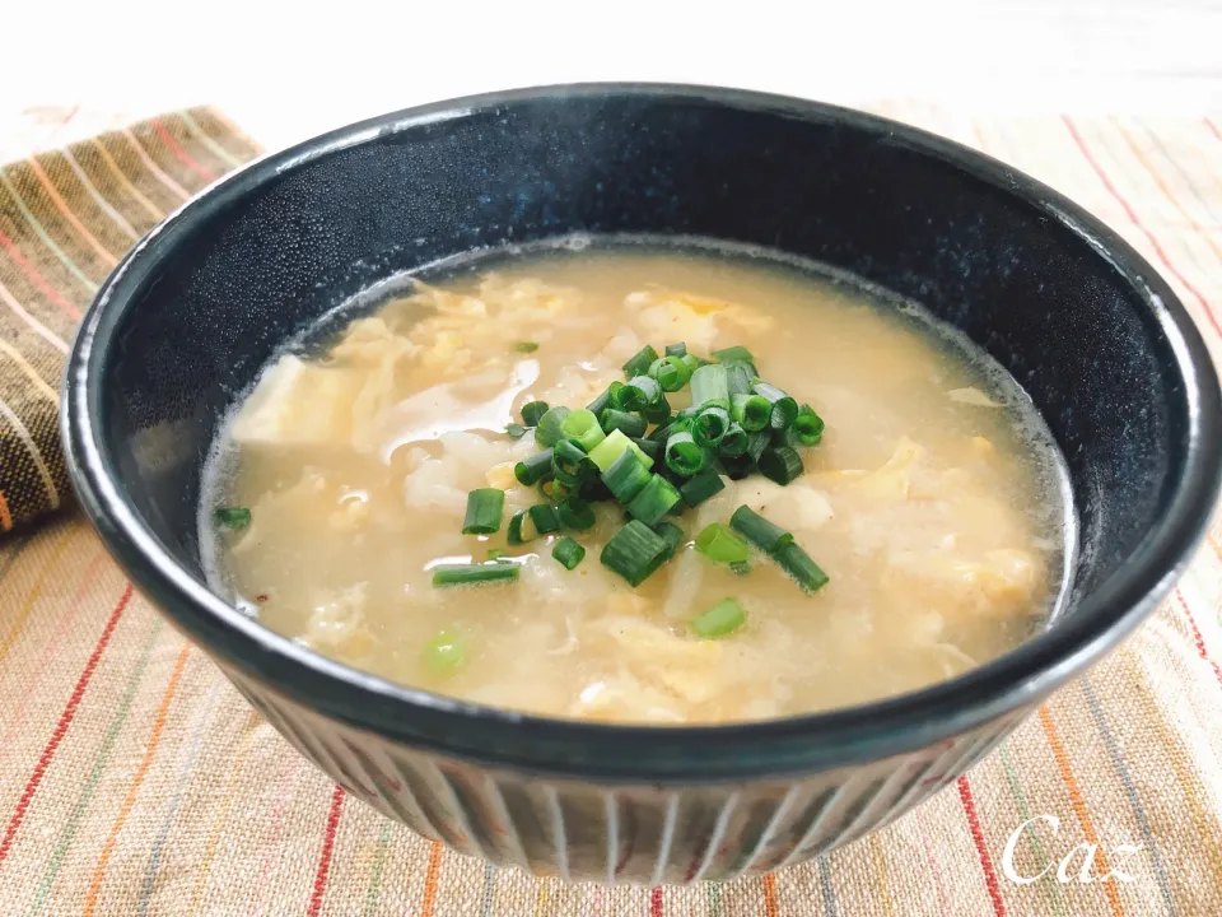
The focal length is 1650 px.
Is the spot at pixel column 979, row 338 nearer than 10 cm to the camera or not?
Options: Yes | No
No
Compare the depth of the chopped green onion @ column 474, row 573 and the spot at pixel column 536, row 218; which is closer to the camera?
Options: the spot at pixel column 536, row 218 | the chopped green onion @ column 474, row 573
the chopped green onion @ column 474, row 573
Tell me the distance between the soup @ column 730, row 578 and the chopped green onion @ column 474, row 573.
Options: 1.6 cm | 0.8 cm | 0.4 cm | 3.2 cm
3.2 cm
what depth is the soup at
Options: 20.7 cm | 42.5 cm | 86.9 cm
20.7 cm
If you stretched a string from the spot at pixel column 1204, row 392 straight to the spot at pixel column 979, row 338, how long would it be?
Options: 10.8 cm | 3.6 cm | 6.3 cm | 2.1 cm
6.3 cm
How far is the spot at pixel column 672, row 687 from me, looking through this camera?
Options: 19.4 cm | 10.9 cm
19.4 cm
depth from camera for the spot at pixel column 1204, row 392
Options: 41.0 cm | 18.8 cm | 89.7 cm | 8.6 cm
18.8 cm
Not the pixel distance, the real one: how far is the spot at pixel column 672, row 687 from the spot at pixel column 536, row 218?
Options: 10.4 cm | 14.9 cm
10.4 cm
